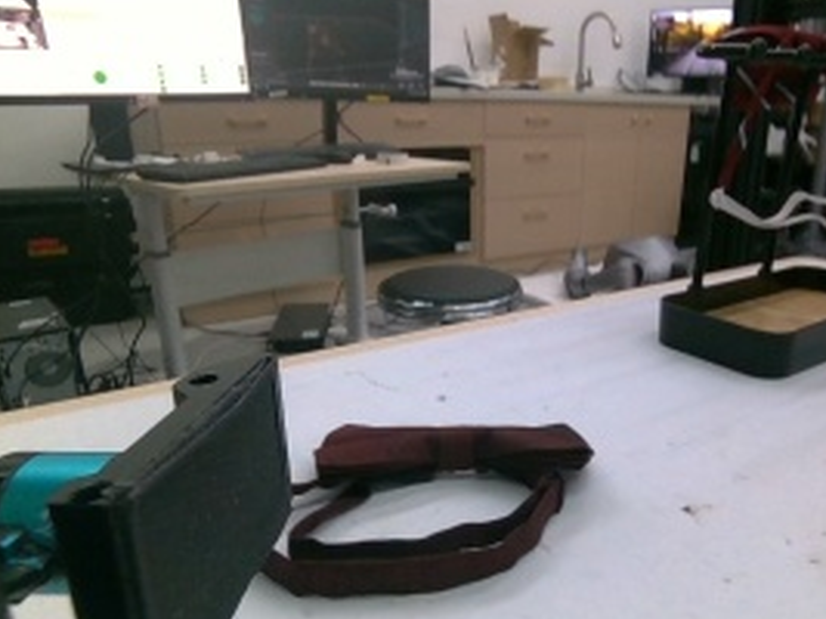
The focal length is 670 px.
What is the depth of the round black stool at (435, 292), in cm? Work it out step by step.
True size ≈ 30.0 cm
Opposite edges: (378, 292), (521, 292)
Size in pixels = 521 - 378 = 143 px
Distance from the camera = focal length · true size / size in pixels = 670 · 30.0 / 143 = 140.6 cm
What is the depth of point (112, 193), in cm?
229.0
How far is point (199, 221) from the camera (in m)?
2.266
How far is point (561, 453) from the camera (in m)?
0.280
